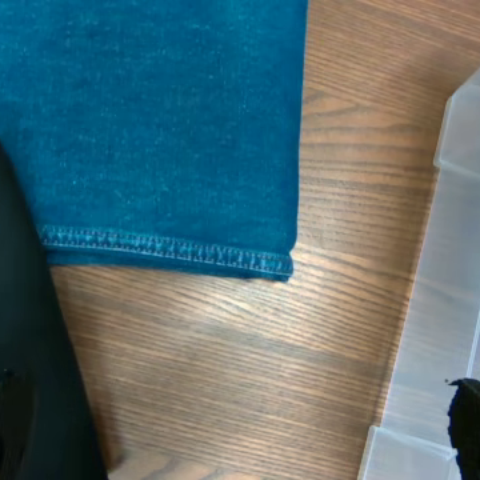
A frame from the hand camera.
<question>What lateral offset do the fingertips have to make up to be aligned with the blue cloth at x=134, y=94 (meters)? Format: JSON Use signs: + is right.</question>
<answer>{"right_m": -0.064}</answer>
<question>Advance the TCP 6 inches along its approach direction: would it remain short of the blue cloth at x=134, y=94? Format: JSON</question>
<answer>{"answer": true}</answer>
